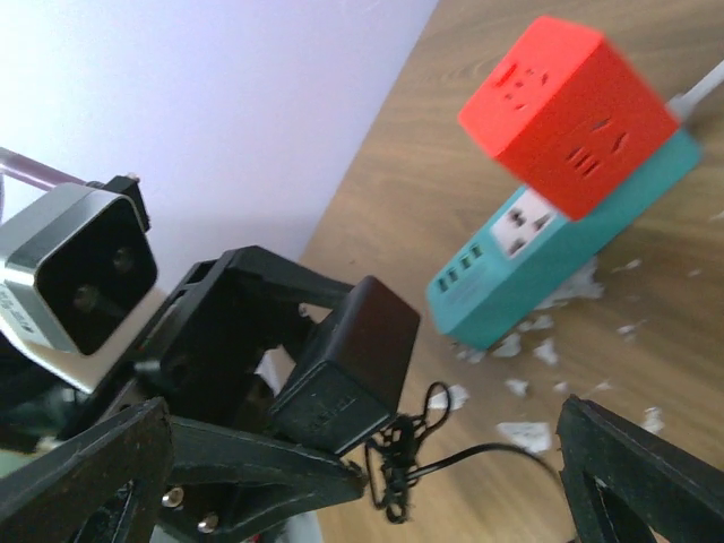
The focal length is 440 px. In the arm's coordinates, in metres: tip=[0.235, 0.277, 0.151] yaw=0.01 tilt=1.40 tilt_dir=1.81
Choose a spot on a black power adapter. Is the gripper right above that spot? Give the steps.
Black power adapter: at (341, 393)
Going straight down, the gripper lands at: (694, 542)
Gap right in the image ≈ -0.016 m
Gap up in the image ≈ 0.017 m
Image right, in the arm's axes = (cos(yaw), sin(yaw)) = (cos(0.01), sin(0.01)) = (1.000, 0.010)
Image up, in the arm's axes = (-sin(yaw), cos(yaw)) = (-0.010, 1.000)
Move = gap right × image right + gap up × image up = -0.016 × (1.000, 0.010) + 0.017 × (-0.010, 1.000) = (-0.016, 0.017) m
Target = tip + move = (0.235, 0.277) + (-0.016, 0.017) = (0.219, 0.294) m
Length of the move = √((-0.016)² + 0.017²) = 0.023 m
Lined up (within 0.02 m)? 0.023 ≥ 0.02, so no
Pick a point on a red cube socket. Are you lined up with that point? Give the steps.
Red cube socket: at (563, 113)
Going straight down, the gripper lands at: (694, 542)
Gap right in the image ≈ 0.060 m, after correcting for the viewing angle (in raw pixels, the point is left of the landing spot)
Gap up in the image ≈ 0.124 m
Image right, in the arm's axes = (cos(yaw), sin(yaw)) = (cos(0.01), sin(0.01)) = (1.000, 0.010)
Image up, in the arm's axes = (-sin(yaw), cos(yaw)) = (-0.010, 1.000)
Move = gap right × image right + gap up × image up = 0.060 × (1.000, 0.010) + 0.124 × (-0.010, 1.000) = (0.059, 0.125) m
Target = tip + move = (0.235, 0.277) + (0.059, 0.125) = (0.294, 0.402) m
Length of the move = √(0.059² + 0.125²) = 0.138 m
Lined up (within 0.02 m)? 0.138 ≥ 0.02, so no
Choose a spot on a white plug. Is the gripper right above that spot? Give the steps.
White plug: at (532, 214)
Going straight down, the gripper lands at: (694, 542)
Gap right in the image ≈ 0.013 m, after correcting for the viewing angle (in raw pixels, the point is left of the landing spot)
Gap up in the image ≈ 0.152 m
Image right, in the arm's axes = (cos(yaw), sin(yaw)) = (cos(0.01), sin(0.01)) = (1.000, 0.010)
Image up, in the arm's axes = (-sin(yaw), cos(yaw)) = (-0.010, 1.000)
Move = gap right × image right + gap up × image up = 0.013 × (1.000, 0.010) + 0.152 × (-0.010, 1.000) = (0.011, 0.152) m
Target = tip + move = (0.235, 0.277) + (0.011, 0.152) = (0.246, 0.429) m
Length of the move = √(0.011² + 0.152²) = 0.152 m
Lined up (within 0.02 m)? 0.152 ≥ 0.02, so no
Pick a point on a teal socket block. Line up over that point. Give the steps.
Teal socket block: at (528, 248)
Going straight down, the gripper lands at: (694, 542)
Gap right in the image ≈ 0.002 m
Gap up in the image ≈ 0.132 m
Image right, in the arm's axes = (cos(yaw), sin(yaw)) = (cos(0.01), sin(0.01)) = (1.000, 0.010)
Image up, in the arm's axes = (-sin(yaw), cos(yaw)) = (-0.010, 1.000)
Move = gap right × image right + gap up × image up = 0.002 × (1.000, 0.010) + 0.132 × (-0.010, 1.000) = (0.001, 0.132) m
Target = tip + move = (0.235, 0.277) + (0.001, 0.132) = (0.236, 0.409) m
Length of the move = √(0.001² + 0.132²) = 0.132 m
Lined up before moving (within 0.02 m)? 0.132 ≥ 0.02, so no
